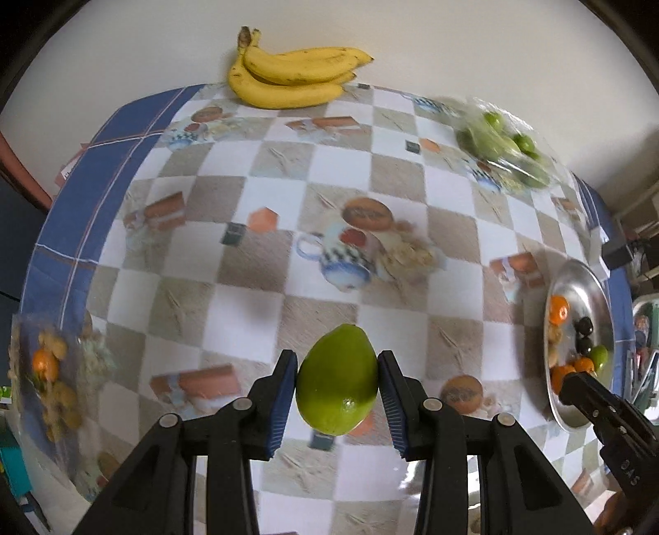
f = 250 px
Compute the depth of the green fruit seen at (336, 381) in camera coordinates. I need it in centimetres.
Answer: It's about 10.1 centimetres away.
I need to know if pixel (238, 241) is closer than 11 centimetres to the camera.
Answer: no
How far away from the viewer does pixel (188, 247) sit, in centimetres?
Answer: About 22.4 centimetres.
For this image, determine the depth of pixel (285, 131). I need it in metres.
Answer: 0.275 metres from the camera.
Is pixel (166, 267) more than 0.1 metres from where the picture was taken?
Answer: yes
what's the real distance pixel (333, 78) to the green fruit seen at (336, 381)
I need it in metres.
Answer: Around 0.378 metres, point to point.
